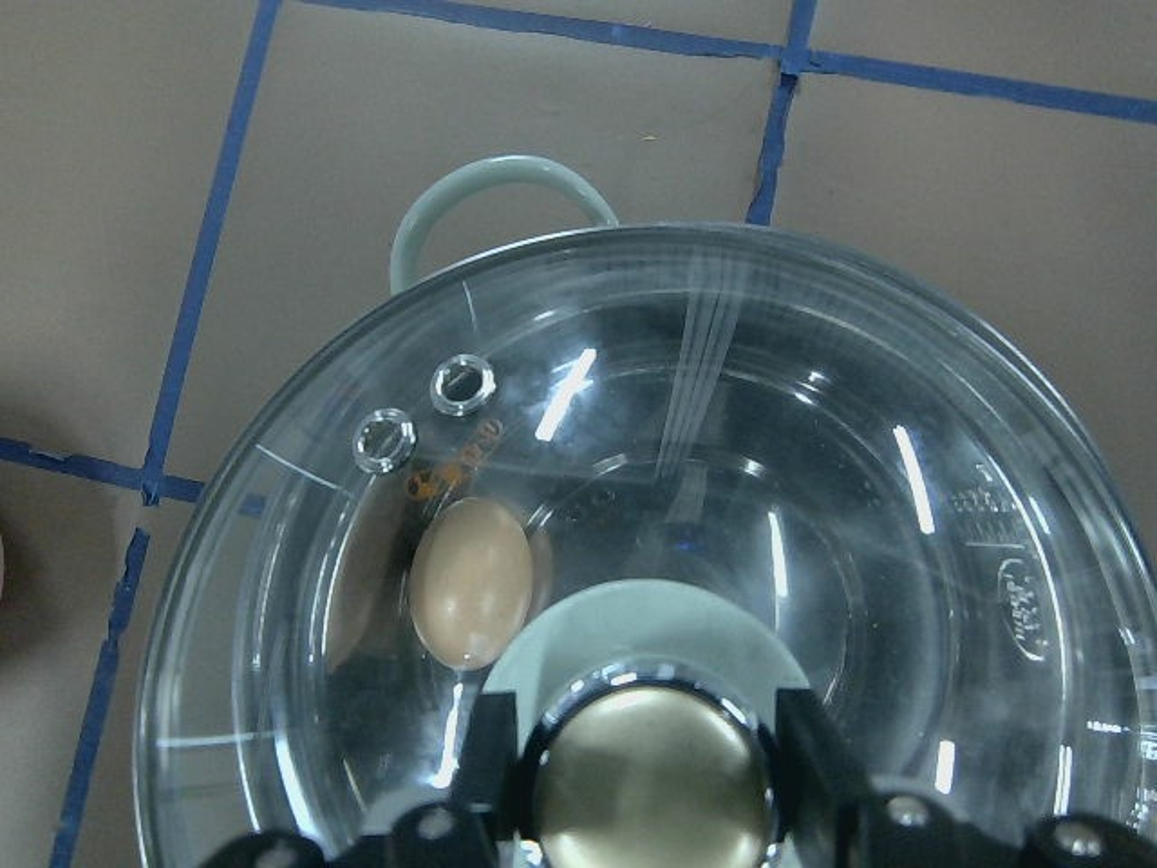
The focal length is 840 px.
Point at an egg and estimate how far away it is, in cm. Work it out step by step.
Pixel: (472, 574)
Endpoints: (470, 498), (470, 668)
Size in the image = 668 - 498 = 170 px
True size ≈ 5.8 cm
Depth = focal length × true size / size in the image = 840 × 5.8 / 170 = 28.7 cm
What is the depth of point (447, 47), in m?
0.381
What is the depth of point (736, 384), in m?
0.270
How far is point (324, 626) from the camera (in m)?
0.250
